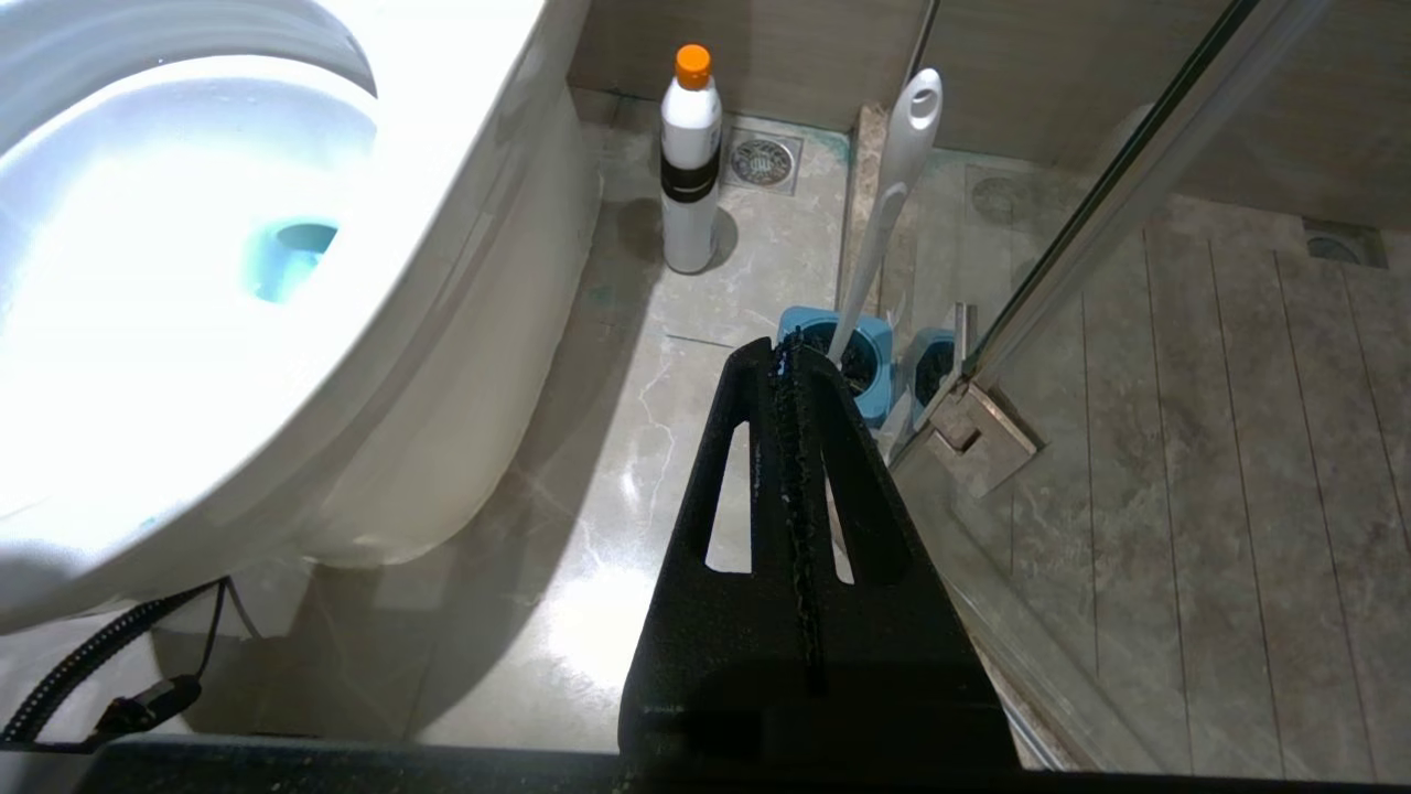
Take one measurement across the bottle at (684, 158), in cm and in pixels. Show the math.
Real size ≈ 5.8 cm
Edges: (661, 158), (720, 159)
Size in pixels = √((720 − 661)² + (159 − 158)²) = 59 px
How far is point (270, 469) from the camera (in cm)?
32.4
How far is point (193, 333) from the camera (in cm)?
52.4
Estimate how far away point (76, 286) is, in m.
0.483
